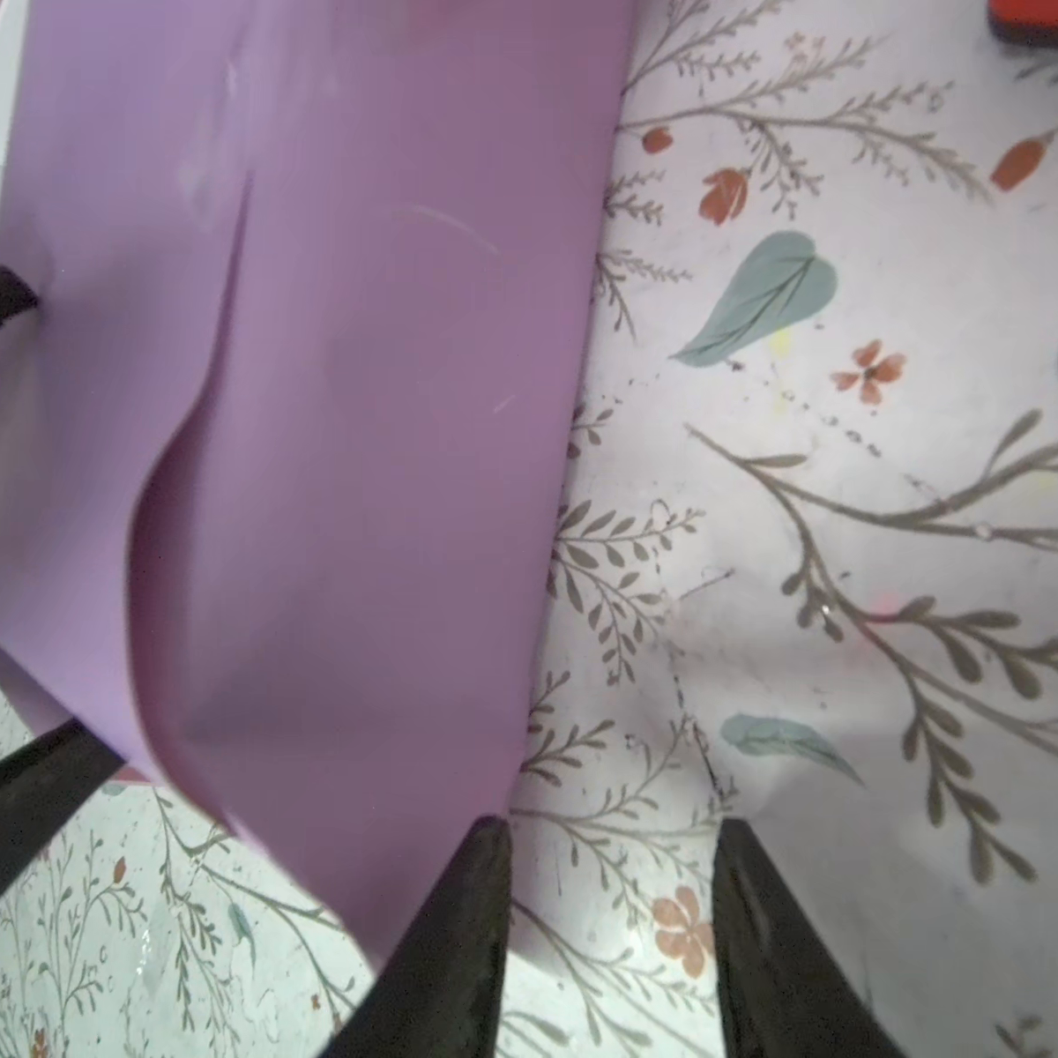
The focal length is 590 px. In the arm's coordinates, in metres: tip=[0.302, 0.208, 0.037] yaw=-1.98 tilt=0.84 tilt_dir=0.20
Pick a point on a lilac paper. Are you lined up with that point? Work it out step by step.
Lilac paper: at (242, 541)
Where the gripper would land if lowered vertically: (681, 818)
Error right in the picture ≈ -0.032 m
Error up in the picture ≈ 0.044 m
Picture right, in the arm's axes = (cos(yaw), sin(yaw)) = (cos(-1.98), sin(-1.98)) = (-0.398, -0.917)
Picture up, in the arm's axes = (-sin(yaw), cos(yaw)) = (0.917, -0.398)
Move = error right * picture right + error up * picture up = -0.032 * (-0.398, -0.917) + 0.044 * (0.917, -0.398) = (0.053, 0.012) m
Goal = tip + move = (0.302, 0.208) + (0.053, 0.012) = (0.355, 0.220) m
Length of the move = sqrt(0.053^2 + 0.012^2) = 0.054 m
Lined up (within 0.02 m)? 0.054 >= 0.02, so no
